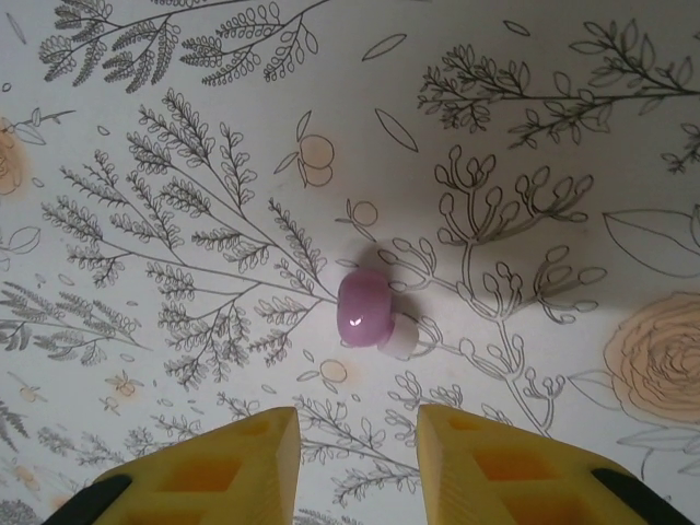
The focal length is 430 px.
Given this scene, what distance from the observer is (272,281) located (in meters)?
0.132

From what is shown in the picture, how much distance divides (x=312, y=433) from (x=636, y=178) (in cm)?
12.6

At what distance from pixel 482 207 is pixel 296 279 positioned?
0.057 meters

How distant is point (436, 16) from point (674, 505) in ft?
0.481

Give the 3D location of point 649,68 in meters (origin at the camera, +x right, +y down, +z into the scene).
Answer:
(0.059, -0.039, 0.084)

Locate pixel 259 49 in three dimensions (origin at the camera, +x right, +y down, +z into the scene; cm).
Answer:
(-2.3, -5.3, 10.5)

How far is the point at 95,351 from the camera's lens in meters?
0.171

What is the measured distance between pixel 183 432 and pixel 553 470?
0.508 ft

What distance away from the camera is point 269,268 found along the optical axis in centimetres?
13.0

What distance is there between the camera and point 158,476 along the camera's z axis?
6.3 cm

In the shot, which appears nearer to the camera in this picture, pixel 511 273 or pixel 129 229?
pixel 511 273

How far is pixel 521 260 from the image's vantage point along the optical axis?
4.21 inches

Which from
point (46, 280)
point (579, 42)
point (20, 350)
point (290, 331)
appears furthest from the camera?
point (20, 350)

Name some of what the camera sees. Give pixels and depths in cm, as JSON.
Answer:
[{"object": "loose earbud", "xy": [366, 307], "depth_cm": 11.0}]

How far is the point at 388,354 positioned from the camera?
0.407 ft

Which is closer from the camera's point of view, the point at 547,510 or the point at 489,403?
the point at 547,510

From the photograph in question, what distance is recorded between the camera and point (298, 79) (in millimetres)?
105

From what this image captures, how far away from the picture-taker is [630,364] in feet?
0.358
